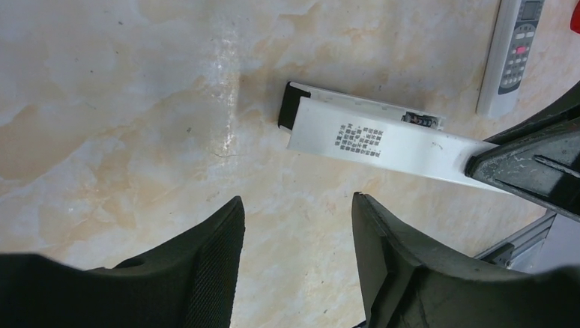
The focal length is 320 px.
more distant: the point at x=300, y=184 or the point at x=240, y=46:
point at x=300, y=184
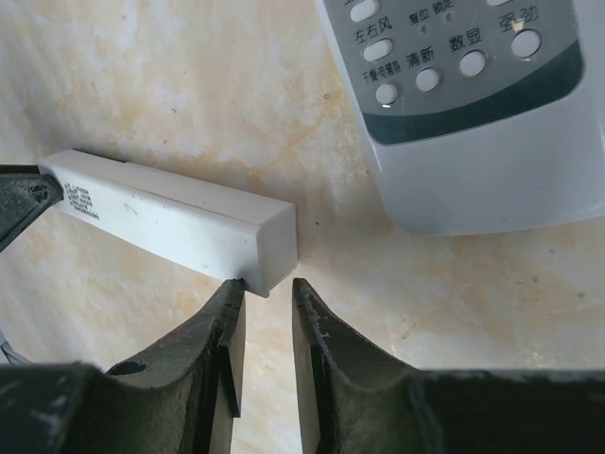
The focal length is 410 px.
more distant: the point at x=321, y=117 or the point at x=135, y=59:
point at x=135, y=59
